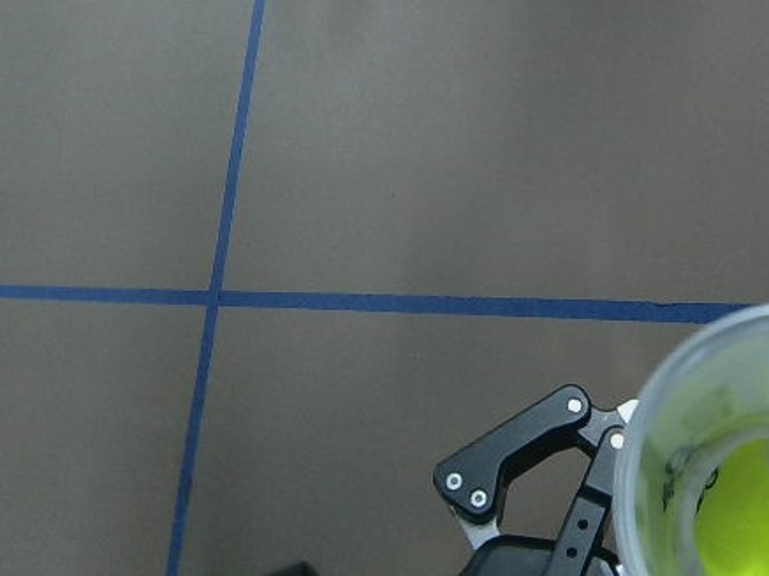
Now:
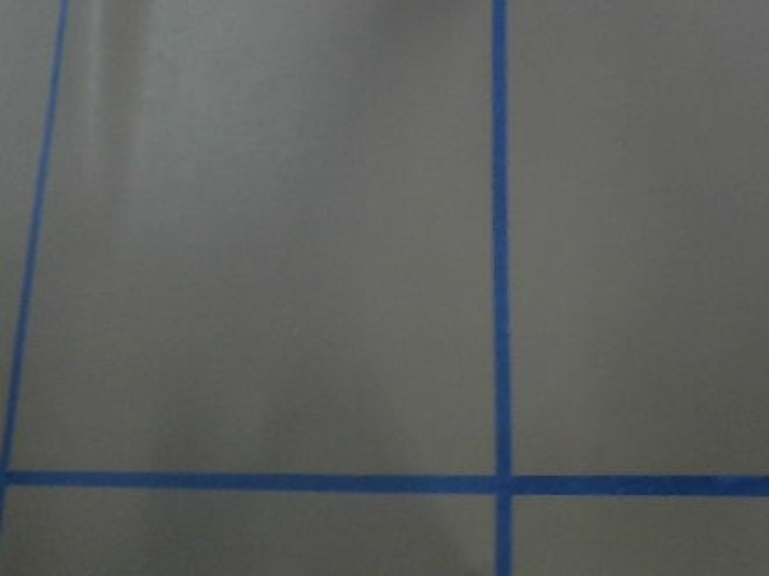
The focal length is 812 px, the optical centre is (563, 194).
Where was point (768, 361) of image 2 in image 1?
out of view
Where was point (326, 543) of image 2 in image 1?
[620, 379]
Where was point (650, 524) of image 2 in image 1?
out of view
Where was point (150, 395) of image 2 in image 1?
[393, 211]
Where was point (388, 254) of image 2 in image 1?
[704, 49]
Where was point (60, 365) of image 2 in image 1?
[284, 180]
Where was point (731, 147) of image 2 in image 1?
out of view
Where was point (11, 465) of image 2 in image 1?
[223, 286]
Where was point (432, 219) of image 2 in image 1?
[764, 7]
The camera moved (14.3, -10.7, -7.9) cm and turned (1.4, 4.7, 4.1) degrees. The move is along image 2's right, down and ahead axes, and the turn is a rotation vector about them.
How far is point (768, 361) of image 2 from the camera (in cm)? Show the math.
Match in image 1: out of view, so can't triangulate
Depth ≈ 41.3 cm
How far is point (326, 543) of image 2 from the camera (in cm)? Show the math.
Match in image 1: (620, 379)
Lens distortion: small
Corrected for the turn = (620, 379) rotated by (-1.4, -4.7, -4.1) degrees = (567, 397)
Disparity in x = 567 − 326 = 241 px
Pixels from centre = 567 − 563 = 4 px
Depth = (focal length × move right − pixels from centre × move ahead) ÷ disparity = (812 × 14.3 − 4 × (-7.9)) ÷ 241 = (11611.6 − (-31.6)) ÷ 241 = 11643.2 ÷ 241 = 48.3 cm
